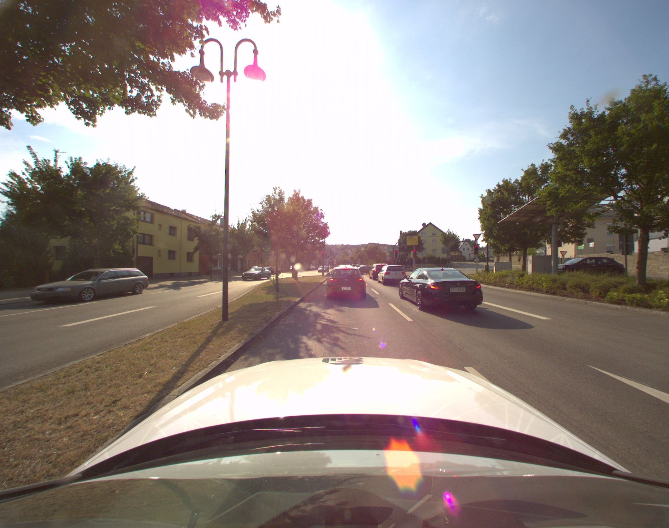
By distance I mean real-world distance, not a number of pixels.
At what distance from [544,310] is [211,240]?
2775 cm

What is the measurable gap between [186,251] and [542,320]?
34.8 metres

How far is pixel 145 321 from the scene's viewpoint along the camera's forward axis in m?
6.87

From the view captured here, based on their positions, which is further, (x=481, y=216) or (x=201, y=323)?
(x=481, y=216)

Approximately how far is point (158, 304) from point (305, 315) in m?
6.90

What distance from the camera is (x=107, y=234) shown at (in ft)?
52.2

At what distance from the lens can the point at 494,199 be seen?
60.1ft

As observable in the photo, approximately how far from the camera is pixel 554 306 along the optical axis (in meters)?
8.54

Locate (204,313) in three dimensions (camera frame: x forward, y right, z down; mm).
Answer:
(7904, -4260, 1575)

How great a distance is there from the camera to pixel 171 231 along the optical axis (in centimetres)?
2901

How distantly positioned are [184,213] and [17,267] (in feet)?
66.5

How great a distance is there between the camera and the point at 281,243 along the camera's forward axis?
12551mm

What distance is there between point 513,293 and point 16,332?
17239 mm

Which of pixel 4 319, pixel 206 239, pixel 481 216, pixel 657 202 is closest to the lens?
pixel 4 319

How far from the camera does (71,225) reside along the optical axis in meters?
14.0

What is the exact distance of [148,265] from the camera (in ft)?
83.2

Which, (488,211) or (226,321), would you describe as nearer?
(226,321)

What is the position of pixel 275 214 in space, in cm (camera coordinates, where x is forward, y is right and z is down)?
(1275, -327, -241)

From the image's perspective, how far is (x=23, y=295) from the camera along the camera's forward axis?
13.2 m

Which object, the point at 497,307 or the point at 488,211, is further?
the point at 488,211

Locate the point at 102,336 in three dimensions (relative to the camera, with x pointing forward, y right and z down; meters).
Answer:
(5.38, -5.10, 1.56)

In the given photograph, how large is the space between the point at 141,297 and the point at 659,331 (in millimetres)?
17988

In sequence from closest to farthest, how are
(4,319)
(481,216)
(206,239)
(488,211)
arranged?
1. (4,319)
2. (488,211)
3. (481,216)
4. (206,239)
